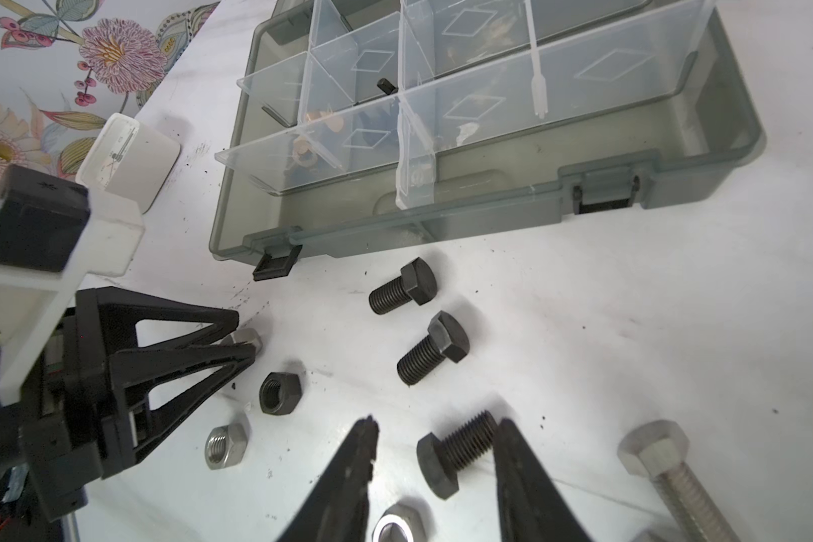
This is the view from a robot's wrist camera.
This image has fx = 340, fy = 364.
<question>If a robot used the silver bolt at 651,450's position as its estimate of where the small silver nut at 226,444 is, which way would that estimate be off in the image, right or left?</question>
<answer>right</answer>
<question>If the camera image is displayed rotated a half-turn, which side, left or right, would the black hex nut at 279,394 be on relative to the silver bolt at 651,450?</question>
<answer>right</answer>
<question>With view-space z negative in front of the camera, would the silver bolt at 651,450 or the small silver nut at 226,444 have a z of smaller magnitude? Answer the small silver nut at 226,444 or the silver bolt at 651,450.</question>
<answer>the silver bolt</answer>
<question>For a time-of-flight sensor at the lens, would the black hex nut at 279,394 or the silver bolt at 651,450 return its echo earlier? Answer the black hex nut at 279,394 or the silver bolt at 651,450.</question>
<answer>the silver bolt</answer>
